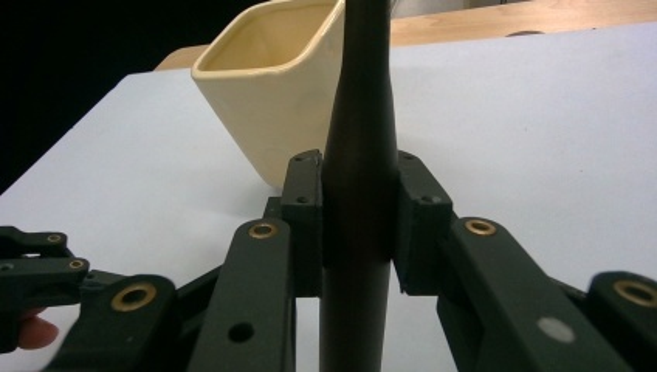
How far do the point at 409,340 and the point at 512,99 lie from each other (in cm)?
19.5

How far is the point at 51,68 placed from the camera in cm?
95.8

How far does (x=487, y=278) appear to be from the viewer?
5.9 centimetres

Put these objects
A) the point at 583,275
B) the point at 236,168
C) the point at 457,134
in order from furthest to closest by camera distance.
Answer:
the point at 236,168, the point at 457,134, the point at 583,275

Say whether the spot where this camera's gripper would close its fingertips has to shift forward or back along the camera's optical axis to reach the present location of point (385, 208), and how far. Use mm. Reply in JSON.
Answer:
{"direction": "back", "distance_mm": 24}

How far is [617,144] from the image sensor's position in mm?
206

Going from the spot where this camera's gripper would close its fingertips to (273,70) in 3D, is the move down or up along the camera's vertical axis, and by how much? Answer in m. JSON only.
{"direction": "up", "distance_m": 0.063}

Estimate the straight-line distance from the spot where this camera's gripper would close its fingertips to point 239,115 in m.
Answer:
0.115

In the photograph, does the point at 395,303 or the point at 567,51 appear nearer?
the point at 395,303

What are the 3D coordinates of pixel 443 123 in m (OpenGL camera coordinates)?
(0.091, 0.049, -0.265)

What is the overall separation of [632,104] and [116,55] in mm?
1336

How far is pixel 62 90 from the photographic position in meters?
0.987

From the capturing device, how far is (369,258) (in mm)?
90

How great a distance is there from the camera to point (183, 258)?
256 millimetres

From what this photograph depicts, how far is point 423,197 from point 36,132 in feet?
3.970

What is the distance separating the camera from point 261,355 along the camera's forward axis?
0.149 feet

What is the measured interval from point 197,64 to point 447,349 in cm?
20.7

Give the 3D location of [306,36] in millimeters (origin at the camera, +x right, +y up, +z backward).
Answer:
(-15, 103, -232)

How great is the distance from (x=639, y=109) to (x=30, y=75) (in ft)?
4.115

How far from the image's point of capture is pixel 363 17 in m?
0.078

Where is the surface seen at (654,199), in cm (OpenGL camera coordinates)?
(17.5, -0.7, -18.0)

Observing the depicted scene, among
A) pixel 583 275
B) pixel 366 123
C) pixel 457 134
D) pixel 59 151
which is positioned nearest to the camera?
pixel 366 123

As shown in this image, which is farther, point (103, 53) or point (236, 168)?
point (103, 53)

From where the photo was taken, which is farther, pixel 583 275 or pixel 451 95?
pixel 451 95

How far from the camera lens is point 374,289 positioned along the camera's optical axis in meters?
0.094

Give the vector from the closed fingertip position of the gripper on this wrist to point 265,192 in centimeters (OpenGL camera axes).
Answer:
(-5.9, 0.1, -16.1)
